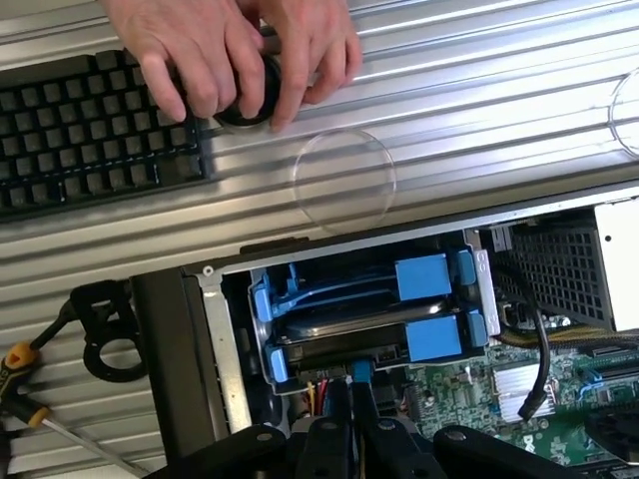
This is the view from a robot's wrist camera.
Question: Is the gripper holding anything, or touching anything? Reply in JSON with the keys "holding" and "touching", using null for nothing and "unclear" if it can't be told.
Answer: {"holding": null, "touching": "unclear"}

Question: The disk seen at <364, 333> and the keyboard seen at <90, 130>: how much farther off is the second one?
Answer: 12.5 centimetres

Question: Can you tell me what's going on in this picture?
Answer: A black gripper reaches in over an opened computer case with blue plastic drive holders and a green circuit board, while a person's hands handle a round black object beside a keyboard on a ridged metal surface, with some tools lying at the left.

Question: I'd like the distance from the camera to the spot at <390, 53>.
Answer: 36.3 centimetres

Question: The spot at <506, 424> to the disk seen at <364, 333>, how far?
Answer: 22.0 centimetres

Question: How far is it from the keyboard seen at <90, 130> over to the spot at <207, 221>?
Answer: 12.5 centimetres

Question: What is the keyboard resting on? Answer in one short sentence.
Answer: The keyboard is resting on a ridged, silvery metal surface.

